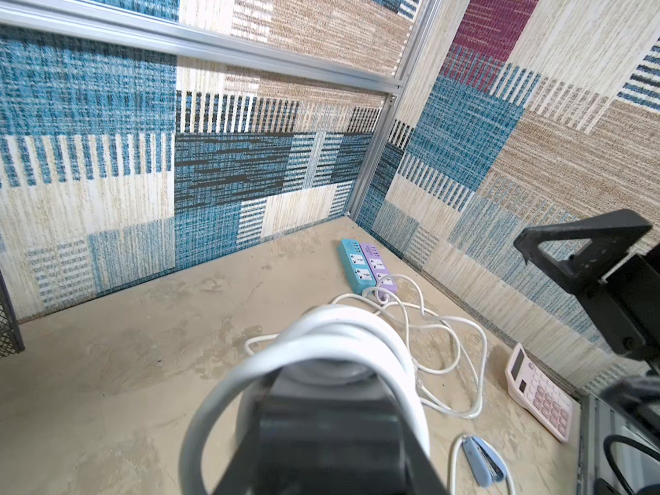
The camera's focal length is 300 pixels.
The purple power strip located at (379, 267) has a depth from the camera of 73 cm.
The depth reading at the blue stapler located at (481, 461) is 45 cm.
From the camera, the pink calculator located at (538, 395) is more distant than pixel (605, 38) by 10 cm.
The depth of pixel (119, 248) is 47 cm.
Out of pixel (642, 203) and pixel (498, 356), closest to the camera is pixel (642, 203).
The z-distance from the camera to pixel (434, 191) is 78 cm.
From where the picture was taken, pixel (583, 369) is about 67 cm away.
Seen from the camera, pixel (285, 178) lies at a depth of 67 cm.
